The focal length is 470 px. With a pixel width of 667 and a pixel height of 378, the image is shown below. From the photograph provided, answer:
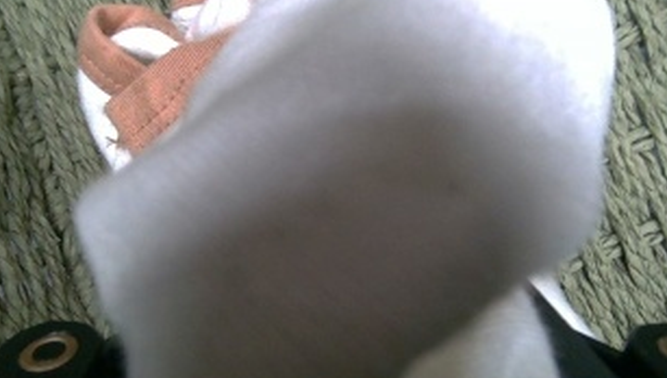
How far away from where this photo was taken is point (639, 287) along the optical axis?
0.436 ft

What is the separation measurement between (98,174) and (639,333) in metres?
0.13

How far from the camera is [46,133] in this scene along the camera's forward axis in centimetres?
13.0

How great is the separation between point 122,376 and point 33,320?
61 mm

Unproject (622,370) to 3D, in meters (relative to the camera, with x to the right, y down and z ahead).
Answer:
(0.038, 0.024, 0.065)

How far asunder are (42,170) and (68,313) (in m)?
0.04

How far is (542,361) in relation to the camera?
6.4cm

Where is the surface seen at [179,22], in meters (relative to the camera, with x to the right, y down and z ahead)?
(-0.035, -0.038, 0.103)

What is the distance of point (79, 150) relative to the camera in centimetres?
13.0

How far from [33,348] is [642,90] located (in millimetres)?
147

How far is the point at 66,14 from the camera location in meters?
0.13

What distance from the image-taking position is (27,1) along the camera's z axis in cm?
12.7

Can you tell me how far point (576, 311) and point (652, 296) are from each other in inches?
0.79

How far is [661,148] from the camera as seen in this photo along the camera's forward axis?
0.13 m

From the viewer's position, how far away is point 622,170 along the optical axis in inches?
5.17

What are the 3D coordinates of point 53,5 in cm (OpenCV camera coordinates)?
(-8.1, -5.3, 12.8)

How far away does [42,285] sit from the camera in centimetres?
11.3
